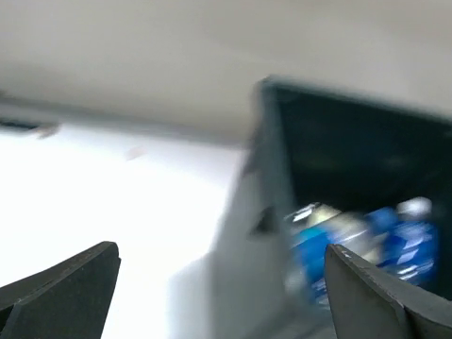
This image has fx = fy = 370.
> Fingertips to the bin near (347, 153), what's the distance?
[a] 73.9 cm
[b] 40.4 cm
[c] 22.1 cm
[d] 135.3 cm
b
